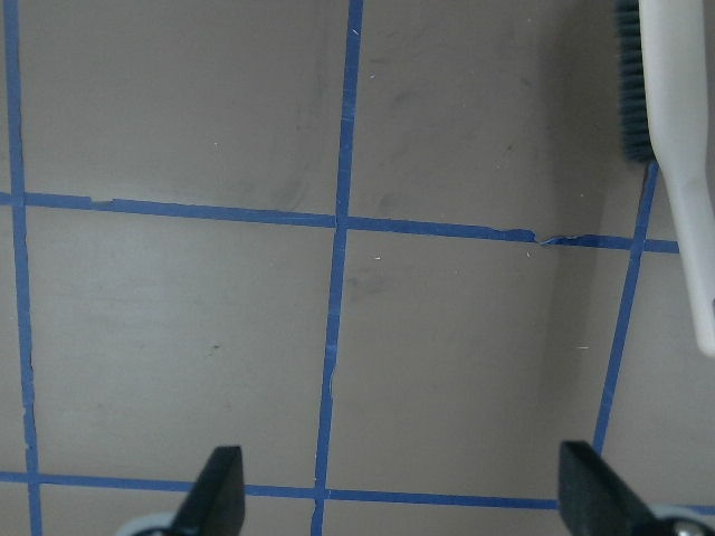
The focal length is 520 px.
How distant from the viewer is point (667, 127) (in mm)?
341

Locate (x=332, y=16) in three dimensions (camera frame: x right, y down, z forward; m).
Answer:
(-0.023, -0.178, 0.370)

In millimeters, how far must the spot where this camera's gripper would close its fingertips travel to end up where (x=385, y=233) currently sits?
260

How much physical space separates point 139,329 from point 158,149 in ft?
0.476

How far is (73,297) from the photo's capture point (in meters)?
0.409

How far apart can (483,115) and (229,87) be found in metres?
0.189

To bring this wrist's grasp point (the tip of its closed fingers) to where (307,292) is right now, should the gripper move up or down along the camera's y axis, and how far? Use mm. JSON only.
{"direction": "up", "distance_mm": 38}

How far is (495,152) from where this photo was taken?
39.5 cm

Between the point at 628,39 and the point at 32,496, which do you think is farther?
the point at 32,496

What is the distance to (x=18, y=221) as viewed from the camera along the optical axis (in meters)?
0.393

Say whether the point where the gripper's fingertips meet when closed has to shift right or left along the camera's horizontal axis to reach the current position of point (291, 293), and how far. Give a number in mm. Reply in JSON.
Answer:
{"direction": "left", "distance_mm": 69}

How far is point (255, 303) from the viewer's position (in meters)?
0.415

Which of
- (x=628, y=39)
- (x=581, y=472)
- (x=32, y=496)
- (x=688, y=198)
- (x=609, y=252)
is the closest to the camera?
(x=581, y=472)

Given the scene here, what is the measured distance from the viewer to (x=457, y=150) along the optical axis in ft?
1.292

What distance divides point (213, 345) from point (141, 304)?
0.216 feet

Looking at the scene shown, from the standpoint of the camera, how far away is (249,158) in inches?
15.35

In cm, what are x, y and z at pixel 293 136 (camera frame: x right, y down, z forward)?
(-5.3, -9.6, 38.8)

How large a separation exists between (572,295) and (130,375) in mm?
369

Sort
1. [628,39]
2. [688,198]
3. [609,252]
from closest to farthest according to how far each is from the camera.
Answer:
[688,198] → [628,39] → [609,252]

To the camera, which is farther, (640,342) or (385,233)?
(640,342)

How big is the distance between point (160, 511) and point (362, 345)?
0.235m

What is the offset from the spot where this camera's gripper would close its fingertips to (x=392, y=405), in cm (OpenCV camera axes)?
(1.3, 6.0, 27.9)

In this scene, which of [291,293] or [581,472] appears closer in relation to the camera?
[581,472]

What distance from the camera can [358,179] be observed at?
1.299 feet

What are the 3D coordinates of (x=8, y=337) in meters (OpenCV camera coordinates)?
(-0.287, 0.059, 0.414)

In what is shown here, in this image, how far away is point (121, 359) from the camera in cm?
42.1

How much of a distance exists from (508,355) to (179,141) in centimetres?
31.2
